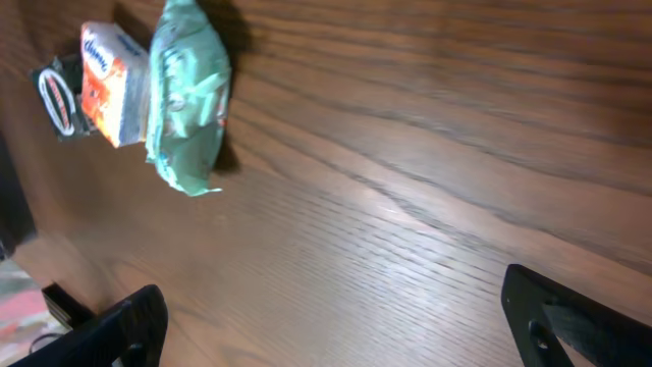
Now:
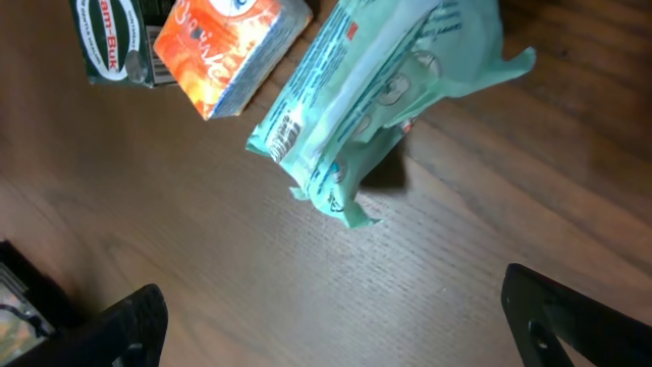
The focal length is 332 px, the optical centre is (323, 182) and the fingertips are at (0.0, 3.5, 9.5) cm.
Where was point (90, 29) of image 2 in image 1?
[51, 105]
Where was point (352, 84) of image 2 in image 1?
[153, 103]
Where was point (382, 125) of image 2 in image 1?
[194, 124]
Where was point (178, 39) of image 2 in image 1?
[88, 99]
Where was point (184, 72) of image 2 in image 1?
[97, 119]
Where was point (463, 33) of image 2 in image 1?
[184, 60]
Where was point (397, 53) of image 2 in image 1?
[160, 80]
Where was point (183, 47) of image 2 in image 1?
[91, 103]
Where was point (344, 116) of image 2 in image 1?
[156, 123]
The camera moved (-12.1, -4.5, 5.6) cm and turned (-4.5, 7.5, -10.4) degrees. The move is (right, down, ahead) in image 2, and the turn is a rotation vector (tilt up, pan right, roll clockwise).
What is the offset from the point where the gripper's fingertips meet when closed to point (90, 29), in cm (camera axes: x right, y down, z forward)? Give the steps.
Same point in image 1: (51, 105)
Lens distortion: small
Corrected for the turn = (51, 105) rotated by (4.5, -7.5, 10.4) degrees = (-16, 5)
Shift in x = -16 − 90 = -106 px
Pixels from centre = -16 − 323 = -339 px
Depth = (focal length × move right − pixels from centre × move ahead) ÷ shift = (332 × (-12.1) − (-339) × 5.6) ÷ (-106) = (-4017.2 − (-1898.4)) ÷ (-106) = -2118.8 ÷ (-106) = 20.0 cm
Right of the camera ≈ -14.2 cm
Down from the camera ≈ -9.4 cm
Offset = (right, down, depth) − fingertips = (-14.2, -9.4, 20.0) − (0.0, 3.5, 9.5) = (-14.2, -12.9, 10.5) cm
Would closing now pinch that exact spot? no
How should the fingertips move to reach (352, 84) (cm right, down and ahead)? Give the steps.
Same point in image 1: (153, 103)
Lens distortion: small
Corrected for the turn = (153, 103) rotated by (4.5, -7.5, 10.4) degrees = (110, 30)
Shift in x = 110 − 352 = -242 px
Pixels from centre = 110 − 323 = -213 px
Depth = (focal length × move right − pixels from centre × move ahead) ÷ shift = (332 × (-12.1) − (-213) × 5.6) ÷ (-242) = (-4017.2 − (-1192.8)) ÷ (-242) = -2824.4 ÷ (-242) = 11.7 cm
Right of the camera = (x − centre x) × depth ÷ focal length = (352 − 323) × 11.7 ÷ 332 = 1.0 cm
Down from the camera = (y − centre y) × depth ÷ focal length = (84 − 182) × 11.7 ÷ 332 = -3.5 cm
Offset = (right, down, depth) − fingertips = (1.0, -3.5, 11.7) − (0.0, 3.5, 9.5) = (1.0, -7.0, 2.2) cm
Would closing now pinch that exact spot? no
